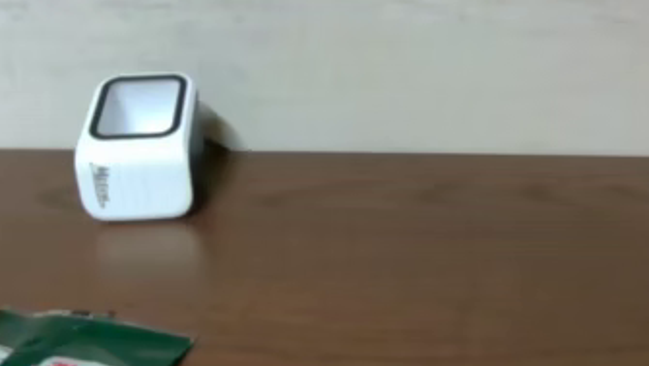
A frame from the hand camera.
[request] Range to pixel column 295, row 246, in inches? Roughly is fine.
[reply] Pixel column 295, row 246 sits about 18 in away.
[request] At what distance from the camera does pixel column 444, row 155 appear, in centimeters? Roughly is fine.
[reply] About 60 cm.
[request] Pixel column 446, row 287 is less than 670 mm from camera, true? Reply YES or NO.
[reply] YES
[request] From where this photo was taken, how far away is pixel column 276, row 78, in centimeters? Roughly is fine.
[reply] Close to 60 cm.
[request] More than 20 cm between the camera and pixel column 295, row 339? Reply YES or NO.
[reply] YES
